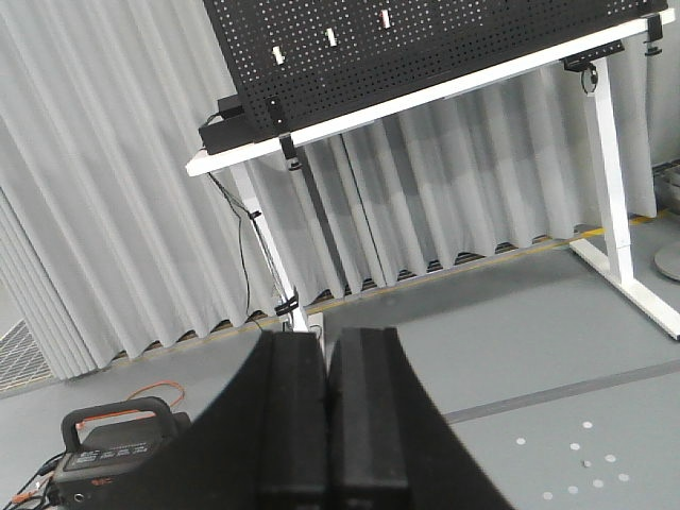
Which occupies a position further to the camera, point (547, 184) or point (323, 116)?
point (547, 184)

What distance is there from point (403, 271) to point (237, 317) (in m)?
0.72

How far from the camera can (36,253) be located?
2.06 m

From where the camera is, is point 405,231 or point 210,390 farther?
point 405,231

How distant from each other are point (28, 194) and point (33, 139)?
215 mm

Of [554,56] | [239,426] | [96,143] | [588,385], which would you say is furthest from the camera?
[96,143]

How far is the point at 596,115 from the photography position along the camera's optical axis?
1474 millimetres

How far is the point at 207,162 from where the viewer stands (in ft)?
4.15

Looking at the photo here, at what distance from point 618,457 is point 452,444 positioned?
129.7 cm

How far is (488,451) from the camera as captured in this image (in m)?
1.26

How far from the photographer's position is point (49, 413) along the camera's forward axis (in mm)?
2087

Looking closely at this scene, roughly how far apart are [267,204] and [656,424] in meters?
1.40

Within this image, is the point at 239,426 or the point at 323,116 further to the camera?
the point at 323,116

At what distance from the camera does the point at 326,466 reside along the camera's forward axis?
0.08m

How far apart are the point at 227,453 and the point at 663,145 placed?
2.46 meters

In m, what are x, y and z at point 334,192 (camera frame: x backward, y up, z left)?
(-2.009, 0.151, -0.018)

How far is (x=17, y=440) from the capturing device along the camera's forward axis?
77.97 inches

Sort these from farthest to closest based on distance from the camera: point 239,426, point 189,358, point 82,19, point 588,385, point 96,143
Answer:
1. point 189,358
2. point 96,143
3. point 82,19
4. point 588,385
5. point 239,426

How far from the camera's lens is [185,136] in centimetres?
198.5

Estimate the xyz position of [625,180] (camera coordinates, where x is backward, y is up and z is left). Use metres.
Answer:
(-2.002, 0.198, -1.124)

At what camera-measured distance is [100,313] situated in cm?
222.9

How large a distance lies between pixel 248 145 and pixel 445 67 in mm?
505

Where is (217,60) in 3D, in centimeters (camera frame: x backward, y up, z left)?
(-185.1, 60.8, 39.6)
